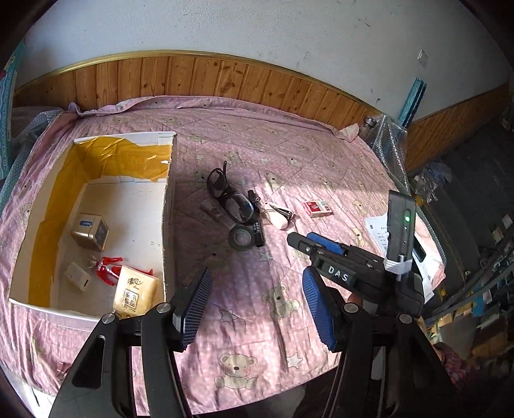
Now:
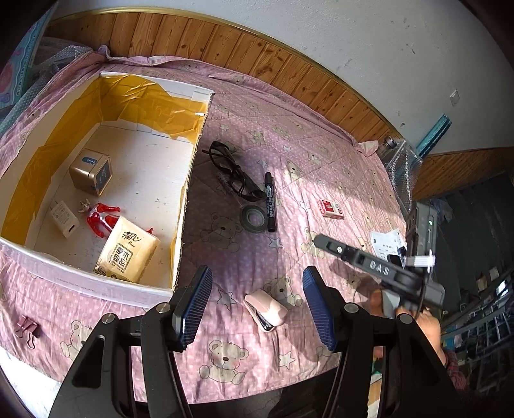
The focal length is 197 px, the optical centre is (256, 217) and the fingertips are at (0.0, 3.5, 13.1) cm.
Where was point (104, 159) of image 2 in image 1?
[98, 219]
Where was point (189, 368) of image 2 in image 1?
[205, 380]
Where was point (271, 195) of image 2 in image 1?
[255, 211]
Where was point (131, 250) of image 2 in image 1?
[137, 292]
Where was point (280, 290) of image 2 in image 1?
[278, 298]
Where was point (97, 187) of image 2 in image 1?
[98, 244]
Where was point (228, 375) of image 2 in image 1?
[241, 382]
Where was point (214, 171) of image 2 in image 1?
[196, 203]
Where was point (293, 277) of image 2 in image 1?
[288, 284]
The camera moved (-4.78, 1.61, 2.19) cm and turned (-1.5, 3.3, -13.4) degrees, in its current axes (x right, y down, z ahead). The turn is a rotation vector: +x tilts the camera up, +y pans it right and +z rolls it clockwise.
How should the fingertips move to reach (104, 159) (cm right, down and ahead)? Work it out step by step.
Same point in image 1: (98, 219)
Lens distortion: too large to triangulate
Depth: about 19.8 cm
Right of the camera: about -20.4 cm
Down from the camera: about -7.8 cm
From the fingertips = (right, down, depth) - fingertips = (-20.4, -7.8, 19.8) - (0.0, 3.5, 13.1) = (-20.4, -11.3, 6.7) cm
Would the fingertips close on that exact spot? no
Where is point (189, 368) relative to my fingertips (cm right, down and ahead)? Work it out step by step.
Same point in image 1: (205, 380)
Lens distortion: too large to triangulate
Depth: about 17.3 cm
Right of the camera: about -8.0 cm
Down from the camera: about 17.9 cm
From the fingertips = (right, down, depth) - fingertips = (-8.0, 17.9, 17.3) - (0.0, 3.5, 13.1) = (-8.0, 14.4, 4.2) cm
Would the fingertips close on that exact spot? no
